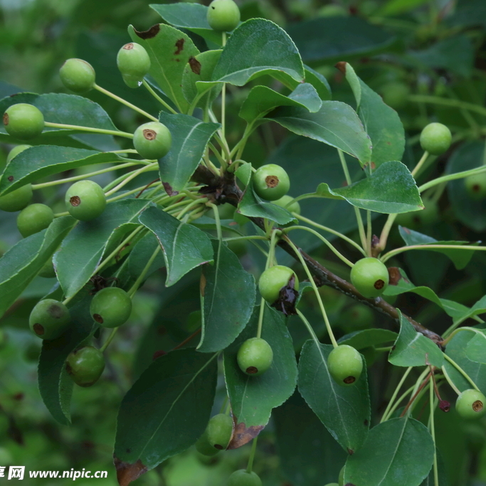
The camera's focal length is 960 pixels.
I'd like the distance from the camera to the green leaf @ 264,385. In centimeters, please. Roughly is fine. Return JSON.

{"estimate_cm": 23}

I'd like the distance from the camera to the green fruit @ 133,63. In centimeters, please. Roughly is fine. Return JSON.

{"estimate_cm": 24}

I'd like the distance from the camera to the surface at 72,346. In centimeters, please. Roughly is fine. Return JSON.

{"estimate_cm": 25}

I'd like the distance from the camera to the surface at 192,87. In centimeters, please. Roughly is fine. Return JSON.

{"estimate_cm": 24}

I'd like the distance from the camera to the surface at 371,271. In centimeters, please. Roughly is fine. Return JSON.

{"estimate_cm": 23}

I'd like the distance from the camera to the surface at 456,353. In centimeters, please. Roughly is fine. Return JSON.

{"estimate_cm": 25}

